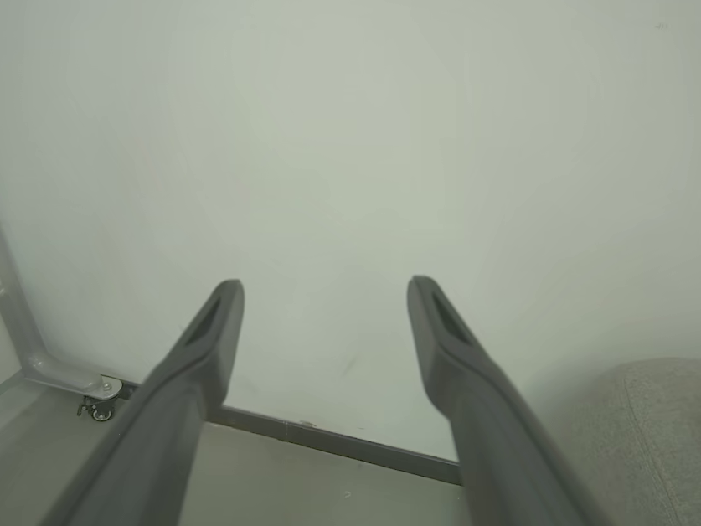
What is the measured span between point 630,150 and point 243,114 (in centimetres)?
38.0

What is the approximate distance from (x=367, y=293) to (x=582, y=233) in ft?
0.780

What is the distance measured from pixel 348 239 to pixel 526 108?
223mm

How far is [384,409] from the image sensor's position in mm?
616

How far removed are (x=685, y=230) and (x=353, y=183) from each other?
317 mm

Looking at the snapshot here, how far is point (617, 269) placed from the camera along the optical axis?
0.443 m

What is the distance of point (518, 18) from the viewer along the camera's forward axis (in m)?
0.368

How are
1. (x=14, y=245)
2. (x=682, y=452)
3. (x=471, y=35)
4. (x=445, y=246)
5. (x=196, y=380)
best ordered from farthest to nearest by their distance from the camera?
(x=14, y=245) > (x=445, y=246) > (x=471, y=35) > (x=682, y=452) > (x=196, y=380)

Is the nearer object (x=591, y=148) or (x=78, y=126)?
(x=591, y=148)

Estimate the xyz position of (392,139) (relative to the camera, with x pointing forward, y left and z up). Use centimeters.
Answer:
(43.8, -4.3, 12.8)

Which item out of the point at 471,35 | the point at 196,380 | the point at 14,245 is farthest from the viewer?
the point at 14,245

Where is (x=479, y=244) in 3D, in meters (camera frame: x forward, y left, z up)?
(0.467, -0.138, 0.020)

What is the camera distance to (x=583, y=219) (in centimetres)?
42.9

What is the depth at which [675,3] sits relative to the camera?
340 mm

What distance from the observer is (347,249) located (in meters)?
0.509

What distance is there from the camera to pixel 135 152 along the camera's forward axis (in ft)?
1.701

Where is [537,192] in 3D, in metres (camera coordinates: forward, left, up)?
(0.428, -0.181, 0.069)

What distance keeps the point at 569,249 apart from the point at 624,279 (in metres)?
0.062

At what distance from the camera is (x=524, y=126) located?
404 mm

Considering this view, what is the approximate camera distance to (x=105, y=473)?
57 mm

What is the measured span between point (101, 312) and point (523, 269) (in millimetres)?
651

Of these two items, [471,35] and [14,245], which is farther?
[14,245]
